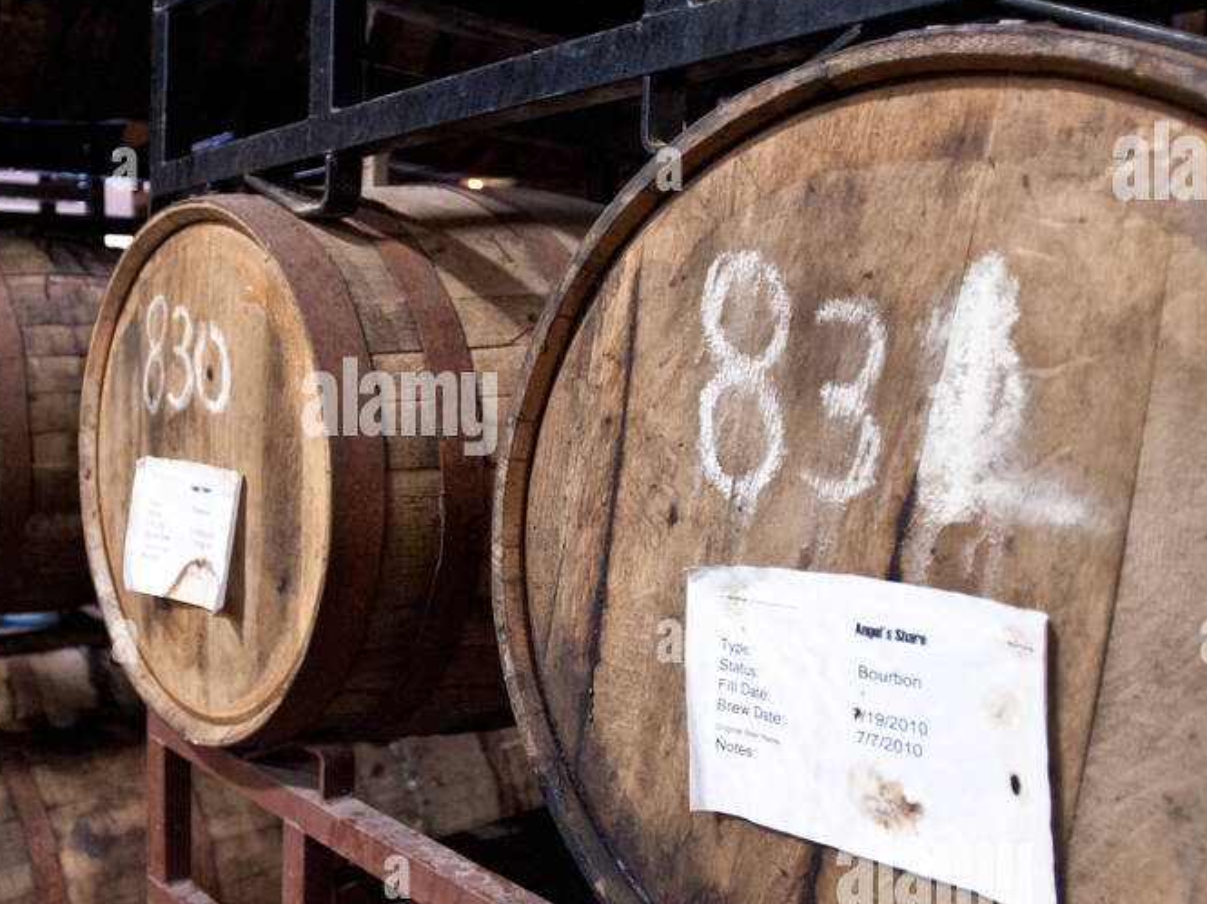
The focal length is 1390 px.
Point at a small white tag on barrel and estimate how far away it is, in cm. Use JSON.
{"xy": [873, 721], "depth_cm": 74.8}
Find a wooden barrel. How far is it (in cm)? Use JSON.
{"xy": [58, 870], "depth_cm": 179.0}
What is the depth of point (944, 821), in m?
0.72
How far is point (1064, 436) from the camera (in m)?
0.69
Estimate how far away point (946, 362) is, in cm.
73.0
